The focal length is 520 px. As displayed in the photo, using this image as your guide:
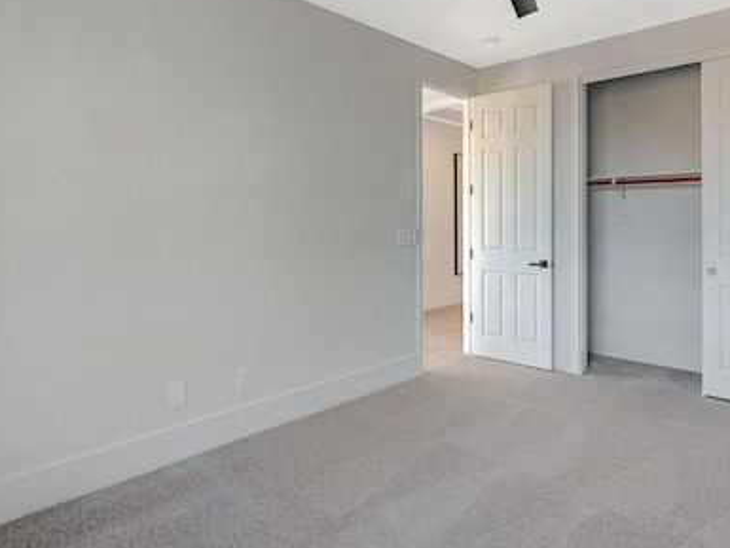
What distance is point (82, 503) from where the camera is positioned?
2.46m

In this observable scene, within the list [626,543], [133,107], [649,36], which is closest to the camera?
[626,543]

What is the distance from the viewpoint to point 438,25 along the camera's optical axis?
11.6 ft

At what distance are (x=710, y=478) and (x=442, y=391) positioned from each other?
171cm

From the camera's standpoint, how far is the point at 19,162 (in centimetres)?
222

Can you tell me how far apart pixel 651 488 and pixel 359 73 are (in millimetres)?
2975

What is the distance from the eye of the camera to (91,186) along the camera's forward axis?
2.43 m

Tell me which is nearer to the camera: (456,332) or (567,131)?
(567,131)

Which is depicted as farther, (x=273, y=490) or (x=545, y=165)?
(x=545, y=165)

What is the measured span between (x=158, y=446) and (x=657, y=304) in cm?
389

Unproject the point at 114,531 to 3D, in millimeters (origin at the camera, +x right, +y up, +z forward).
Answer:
(-995, -1018, 2237)

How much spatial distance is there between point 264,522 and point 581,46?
3884 millimetres

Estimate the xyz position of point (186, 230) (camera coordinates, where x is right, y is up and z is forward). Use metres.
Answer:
(-0.93, 0.24, 2.77)

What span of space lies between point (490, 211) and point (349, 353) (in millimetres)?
1841

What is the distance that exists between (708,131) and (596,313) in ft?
6.15

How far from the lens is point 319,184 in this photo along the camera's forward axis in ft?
11.1

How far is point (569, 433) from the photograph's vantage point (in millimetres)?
3072

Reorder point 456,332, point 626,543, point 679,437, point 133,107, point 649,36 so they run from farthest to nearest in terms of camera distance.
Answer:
point 456,332
point 649,36
point 679,437
point 133,107
point 626,543

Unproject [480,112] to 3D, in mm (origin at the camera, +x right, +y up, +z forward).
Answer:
(1044, 1452, 4495)

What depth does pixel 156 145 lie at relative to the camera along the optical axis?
262cm

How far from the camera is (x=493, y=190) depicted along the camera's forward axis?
176 inches

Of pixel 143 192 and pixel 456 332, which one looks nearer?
pixel 143 192

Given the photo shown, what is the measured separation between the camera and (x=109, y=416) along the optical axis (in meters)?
2.59
